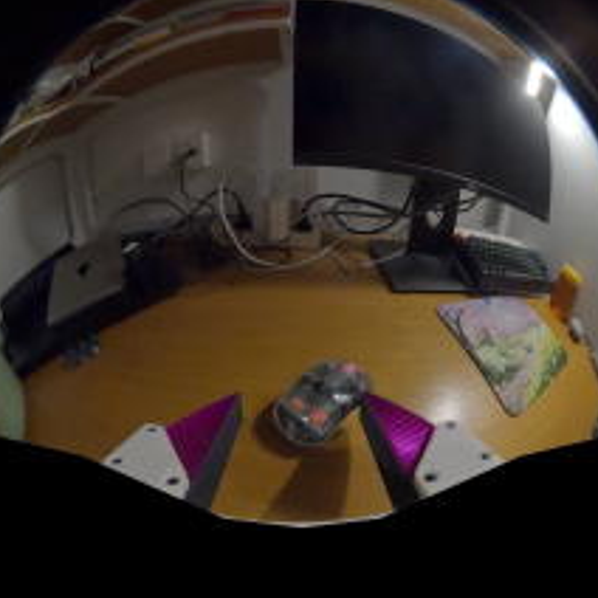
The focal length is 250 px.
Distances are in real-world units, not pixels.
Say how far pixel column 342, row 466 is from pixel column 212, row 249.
From pixel column 342, row 466 to pixel column 212, row 249 it is 434 mm.

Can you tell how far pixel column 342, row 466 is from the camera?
The depth at pixel column 342, row 466 is 165 mm.

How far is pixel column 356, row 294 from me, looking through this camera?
Along the camera's viewing axis, pixel column 356, row 294 is 364 mm out.

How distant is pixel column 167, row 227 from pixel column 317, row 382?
distance from pixel column 317, row 382 to pixel column 167, row 227 is roughly 589 mm

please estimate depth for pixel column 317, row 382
Looking through the camera, pixel column 317, row 382 is about 203 mm away.

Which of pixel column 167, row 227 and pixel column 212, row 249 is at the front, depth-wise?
In the comparison between pixel column 167, row 227 and pixel column 212, row 249, the closer to the camera is pixel column 212, row 249.

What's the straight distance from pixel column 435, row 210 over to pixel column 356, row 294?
From pixel column 435, row 210 to pixel column 356, row 294 it is 246 mm.

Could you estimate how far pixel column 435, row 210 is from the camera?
The camera sees pixel column 435, row 210 at a depth of 402 mm.

